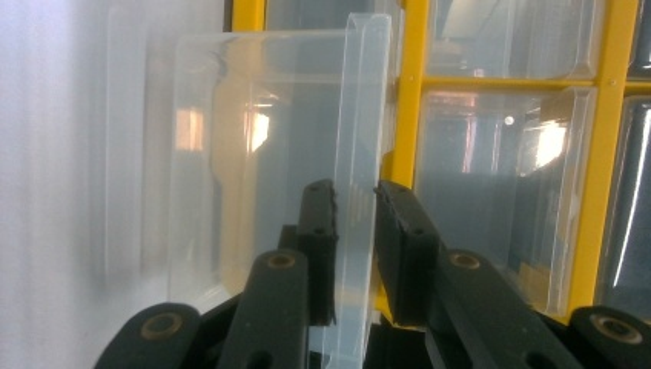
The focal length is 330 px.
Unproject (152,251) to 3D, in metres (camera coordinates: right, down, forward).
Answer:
(-0.082, 0.032, 0.159)

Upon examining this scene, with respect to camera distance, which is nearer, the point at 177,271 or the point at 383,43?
the point at 383,43

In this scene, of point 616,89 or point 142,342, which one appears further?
point 616,89

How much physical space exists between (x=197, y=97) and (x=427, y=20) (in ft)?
0.421

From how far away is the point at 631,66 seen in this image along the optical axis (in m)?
0.162

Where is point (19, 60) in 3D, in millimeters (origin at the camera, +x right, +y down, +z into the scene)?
(-90, -36, 97)

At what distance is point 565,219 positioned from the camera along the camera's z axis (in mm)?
167

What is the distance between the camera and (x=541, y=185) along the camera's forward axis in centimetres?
17.6

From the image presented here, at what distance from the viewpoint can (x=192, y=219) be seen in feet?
0.593

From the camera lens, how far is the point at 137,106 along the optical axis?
0.467 ft

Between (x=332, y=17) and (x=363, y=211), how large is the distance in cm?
15.5

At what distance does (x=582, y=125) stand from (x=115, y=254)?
0.730ft

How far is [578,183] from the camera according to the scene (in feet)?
0.543

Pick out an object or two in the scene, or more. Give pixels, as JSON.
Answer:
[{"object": "clear lip", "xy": [361, 116]}]

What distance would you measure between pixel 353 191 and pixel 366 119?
0.019 meters

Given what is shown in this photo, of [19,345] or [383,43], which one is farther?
[19,345]

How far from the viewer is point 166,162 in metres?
0.164

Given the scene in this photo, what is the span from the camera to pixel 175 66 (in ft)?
0.533
